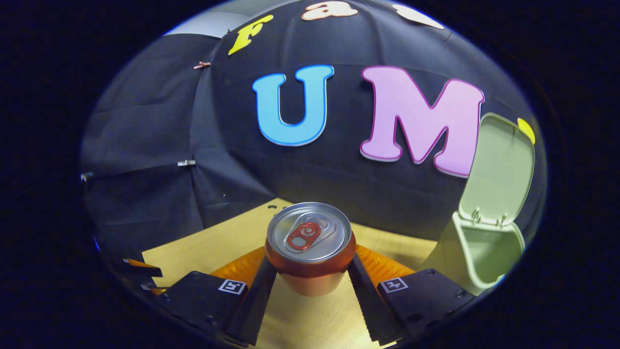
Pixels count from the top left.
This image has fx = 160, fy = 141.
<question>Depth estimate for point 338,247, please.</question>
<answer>8.1 cm</answer>
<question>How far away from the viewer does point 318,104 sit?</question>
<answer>42.0 cm</answer>
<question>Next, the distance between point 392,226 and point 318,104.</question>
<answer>53.4 cm</answer>
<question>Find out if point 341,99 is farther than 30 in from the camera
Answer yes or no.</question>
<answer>no</answer>
